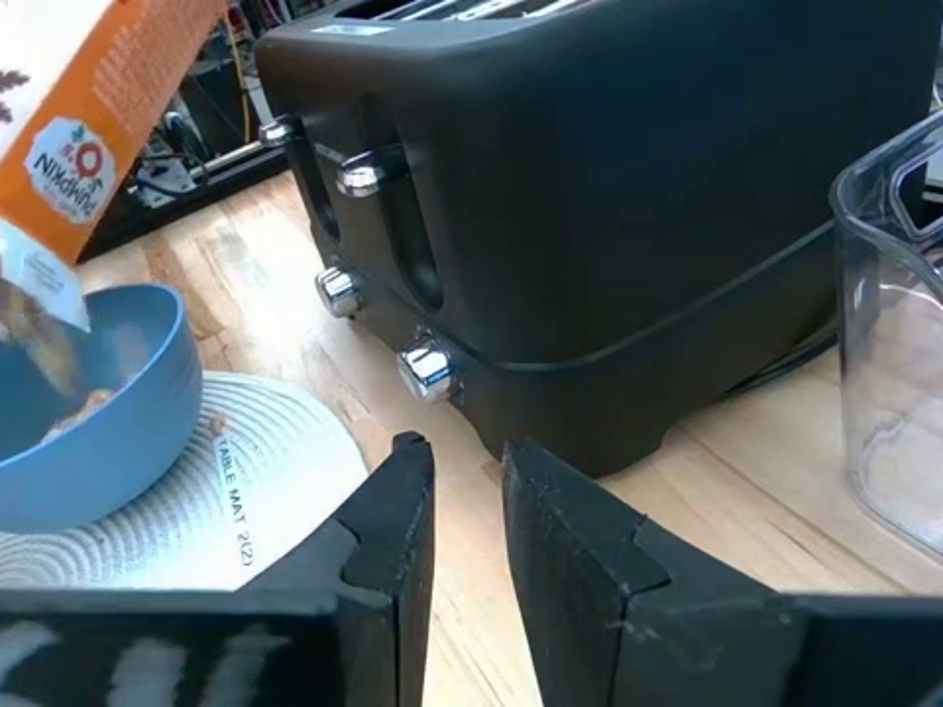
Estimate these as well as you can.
How long is a straight line from the fingertips to the blue bowl near (48, 417)? A rough figure will do. Spell it out. -> Thirty-four centimetres.
